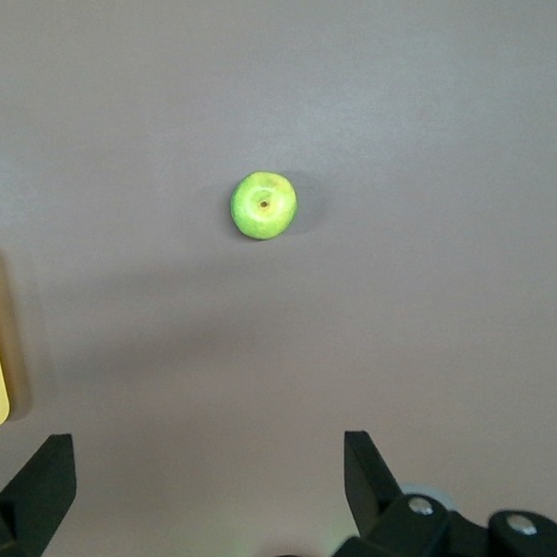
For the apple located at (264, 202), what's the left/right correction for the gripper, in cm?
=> 4.3 cm right
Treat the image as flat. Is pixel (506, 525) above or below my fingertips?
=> below
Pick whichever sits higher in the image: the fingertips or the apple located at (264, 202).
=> the apple located at (264, 202)
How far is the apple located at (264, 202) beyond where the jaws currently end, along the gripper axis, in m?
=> ~0.384 m
